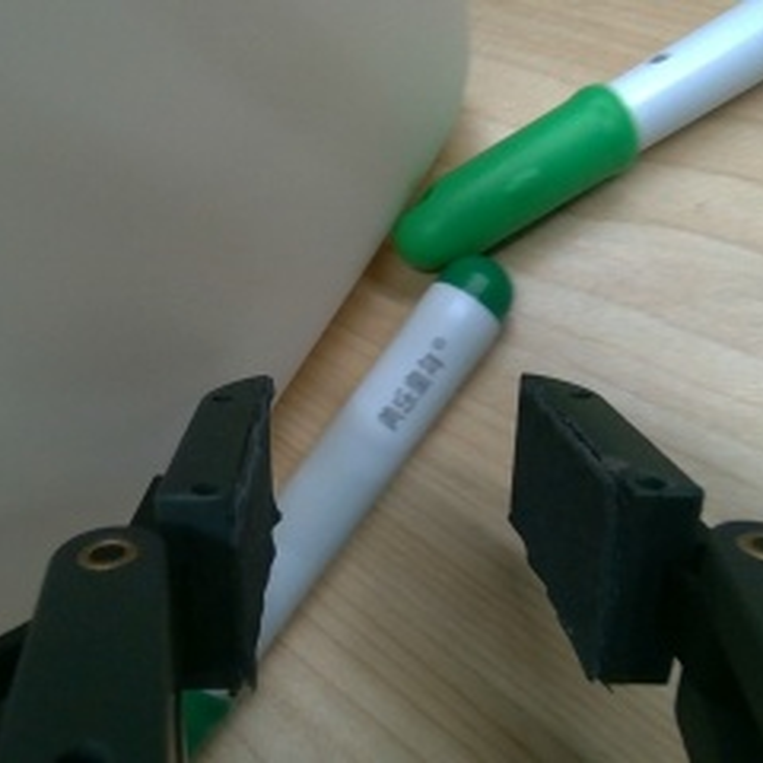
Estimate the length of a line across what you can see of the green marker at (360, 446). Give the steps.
True size ≈ 1.4 cm
Edges: (332, 425), (396, 472)
Size in pixels = √((396 − 332)² + (472 − 425)²) = 79 px
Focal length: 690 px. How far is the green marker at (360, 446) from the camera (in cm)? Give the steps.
Depth = focal length × true size ÷ size in pixels = 690 × 1.4 ÷ 79 = 12.2 cm
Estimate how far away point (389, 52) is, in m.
0.10
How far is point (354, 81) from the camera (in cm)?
10.2
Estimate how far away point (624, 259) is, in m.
0.13
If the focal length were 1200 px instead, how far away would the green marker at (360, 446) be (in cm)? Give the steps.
Depth = focal length × true size ÷ size in pixels = 1200 × 1.4 ÷ 79 = 21.3 cm
